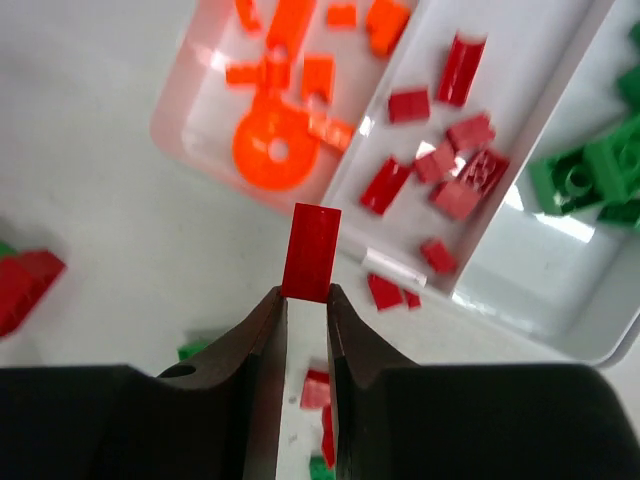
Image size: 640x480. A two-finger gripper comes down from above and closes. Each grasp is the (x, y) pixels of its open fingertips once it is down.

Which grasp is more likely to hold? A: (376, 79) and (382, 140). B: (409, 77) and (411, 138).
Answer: B

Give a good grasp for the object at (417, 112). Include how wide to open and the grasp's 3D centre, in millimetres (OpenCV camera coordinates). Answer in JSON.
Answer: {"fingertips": [[408, 138], [409, 77]], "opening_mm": 33, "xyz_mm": [49, -75, 220]}

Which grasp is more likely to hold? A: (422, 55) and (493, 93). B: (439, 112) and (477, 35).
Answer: A

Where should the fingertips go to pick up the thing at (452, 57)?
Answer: [[414, 49], [505, 89]]

